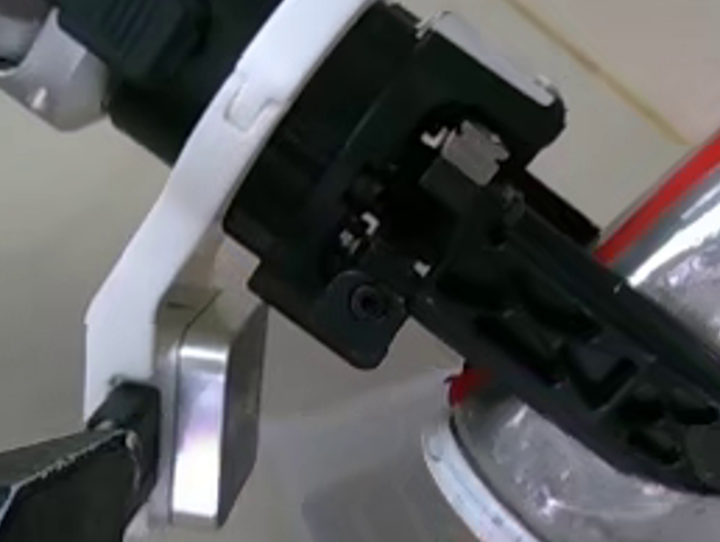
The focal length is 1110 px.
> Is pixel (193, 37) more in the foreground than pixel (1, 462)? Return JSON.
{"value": false}
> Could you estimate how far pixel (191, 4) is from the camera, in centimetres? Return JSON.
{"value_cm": 17.7}
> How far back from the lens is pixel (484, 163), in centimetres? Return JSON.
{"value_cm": 17.9}
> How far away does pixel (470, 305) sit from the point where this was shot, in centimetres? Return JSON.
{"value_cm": 17.9}
